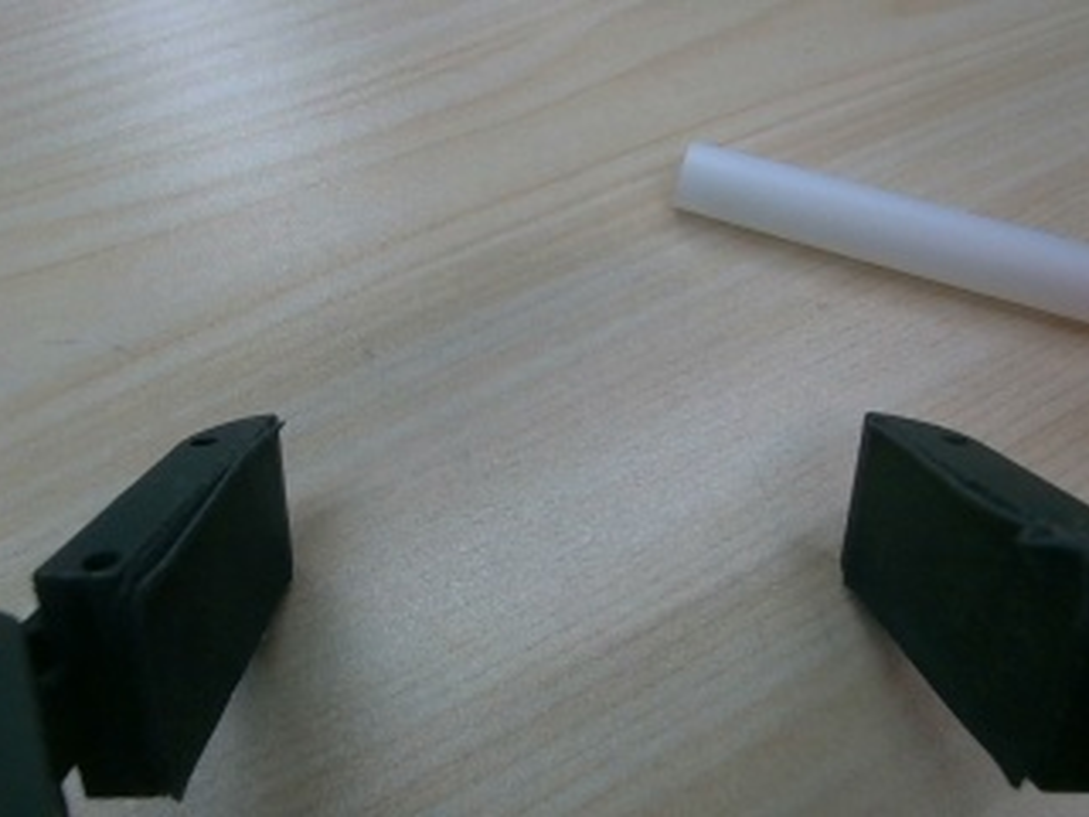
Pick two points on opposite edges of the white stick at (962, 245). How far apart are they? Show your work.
Actual size: about 1.2 cm
Edge pixels: (952, 284), (970, 215)
Size in the image = sqrt((970 - 952)^2 + (284 - 215)^2) = 71 px
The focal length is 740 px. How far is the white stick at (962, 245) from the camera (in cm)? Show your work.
Distance from the camera = focal length * actual size / size in the image = 740 * 1.2 / 71 = 12.5 cm
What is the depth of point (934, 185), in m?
0.139
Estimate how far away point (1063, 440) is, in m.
0.113
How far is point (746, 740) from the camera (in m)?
0.092
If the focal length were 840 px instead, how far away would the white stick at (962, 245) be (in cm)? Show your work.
Distance from the camera = focal length * actual size / size in the image = 840 * 1.2 / 71 = 14.2 cm
